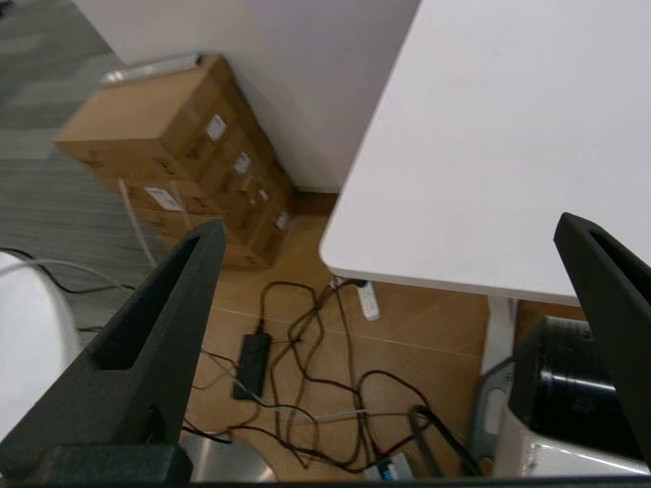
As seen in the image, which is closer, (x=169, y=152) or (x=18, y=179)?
(x=169, y=152)

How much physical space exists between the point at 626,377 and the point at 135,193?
137.1 centimetres

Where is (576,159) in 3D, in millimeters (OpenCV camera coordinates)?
(250, -84, 414)

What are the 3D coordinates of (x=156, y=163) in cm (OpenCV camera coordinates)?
(-41.4, -19.8, 112.0)

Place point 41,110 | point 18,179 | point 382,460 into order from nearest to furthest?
point 382,460 < point 18,179 < point 41,110

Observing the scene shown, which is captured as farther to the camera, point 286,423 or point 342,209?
point 286,423

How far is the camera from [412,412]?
3.316 feet

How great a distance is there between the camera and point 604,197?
380 millimetres

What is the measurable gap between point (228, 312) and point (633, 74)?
123.4 centimetres

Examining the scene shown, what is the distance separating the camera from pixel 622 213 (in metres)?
0.364

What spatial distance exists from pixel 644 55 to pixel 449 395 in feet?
2.639

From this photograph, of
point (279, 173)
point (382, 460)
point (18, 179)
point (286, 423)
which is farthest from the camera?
point (18, 179)

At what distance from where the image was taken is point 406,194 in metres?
0.468

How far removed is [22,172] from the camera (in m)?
2.545

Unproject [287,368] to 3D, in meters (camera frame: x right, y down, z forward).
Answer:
(-0.104, 0.348, 1.229)

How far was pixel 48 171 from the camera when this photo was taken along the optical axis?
8.050 feet

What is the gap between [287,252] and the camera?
1.478 meters

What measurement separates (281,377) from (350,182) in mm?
851

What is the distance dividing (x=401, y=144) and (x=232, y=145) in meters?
0.817

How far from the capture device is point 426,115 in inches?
20.81

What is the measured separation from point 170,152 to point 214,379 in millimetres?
654

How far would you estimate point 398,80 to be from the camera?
591 millimetres
